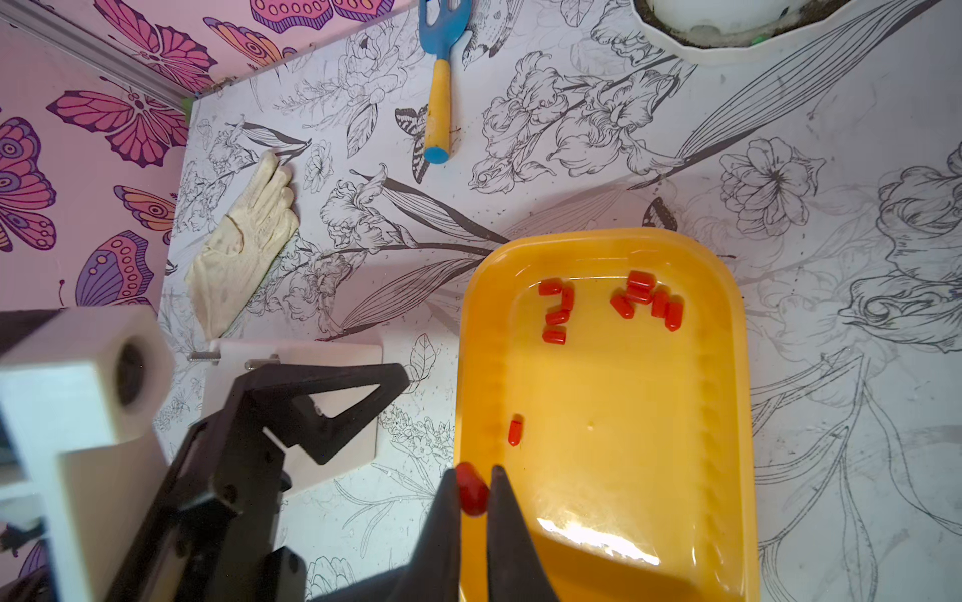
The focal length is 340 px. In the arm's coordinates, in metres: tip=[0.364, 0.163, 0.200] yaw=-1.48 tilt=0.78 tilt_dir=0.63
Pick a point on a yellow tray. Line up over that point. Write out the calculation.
Yellow tray: pixel (731, 364)
Going straight down, the gripper lands at: (584, 410)
Offset right in the image ≈ 0.085 m
Offset up in the image ≈ 0.033 m
Image right, in the arm's axes = (cos(yaw), sin(yaw)) = (cos(-1.48), sin(-1.48)) = (0.091, -0.996)
Image up, in the arm's axes = (-sin(yaw), cos(yaw)) = (0.996, 0.091)
Move = offset right × image right + offset up × image up = 0.085 × (0.091, -0.996) + 0.033 × (0.996, 0.091) = (0.041, -0.082) m
Target = tip + move = (0.364, 0.163) + (0.041, -0.082) = (0.405, 0.081) m
Length of the move = √(0.041² + (-0.082)²) = 0.092 m
Lined up already (within 0.02 m)? 0.092 ≥ 0.02, so no
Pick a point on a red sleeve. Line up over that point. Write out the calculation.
Red sleeve: pixel (471, 490)
Going straight down, the gripper lands at: (584, 410)
Offset right in the image ≈ 0.004 m
Offset up in the image ≈ 0.004 m
Image right, in the arm's axes = (cos(yaw), sin(yaw)) = (cos(-1.48), sin(-1.48)) = (0.091, -0.996)
Image up, in the arm's axes = (-sin(yaw), cos(yaw)) = (0.996, 0.091)
Move = offset right × image right + offset up × image up = 0.004 × (0.091, -0.996) + 0.004 × (0.996, 0.091) = (0.004, -0.004) m
Target = tip + move = (0.364, 0.163) + (0.004, -0.004) = (0.368, 0.159) m
Length of the move = √(0.004² + (-0.004)²) = 0.006 m
Lined up already (within 0.02 m)? 0.006 < 0.02, so yes
